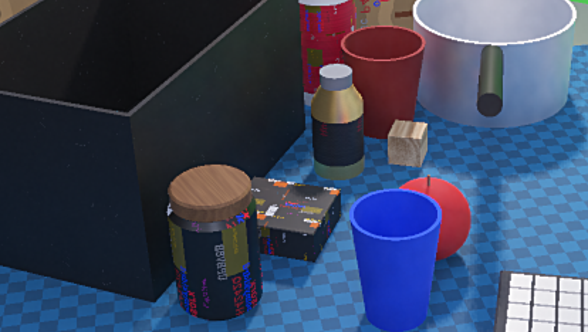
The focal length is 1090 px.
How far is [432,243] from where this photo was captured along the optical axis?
0.81 m

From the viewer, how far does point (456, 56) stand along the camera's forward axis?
3.539 feet

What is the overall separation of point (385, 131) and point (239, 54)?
0.21m

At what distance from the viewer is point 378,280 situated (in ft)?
2.68

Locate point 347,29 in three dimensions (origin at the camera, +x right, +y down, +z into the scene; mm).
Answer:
(55, -142, 1126)

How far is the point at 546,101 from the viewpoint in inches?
43.50

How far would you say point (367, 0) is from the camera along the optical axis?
1581mm

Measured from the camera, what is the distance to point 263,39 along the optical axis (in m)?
0.99

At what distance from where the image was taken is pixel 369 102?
1.07 m

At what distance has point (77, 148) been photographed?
0.84 meters

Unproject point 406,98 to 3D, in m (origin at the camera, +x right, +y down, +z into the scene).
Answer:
(0.112, -0.067, 1.076)

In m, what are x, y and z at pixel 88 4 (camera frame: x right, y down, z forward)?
(-0.200, -0.158, 1.075)

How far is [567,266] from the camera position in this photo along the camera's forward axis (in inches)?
35.51
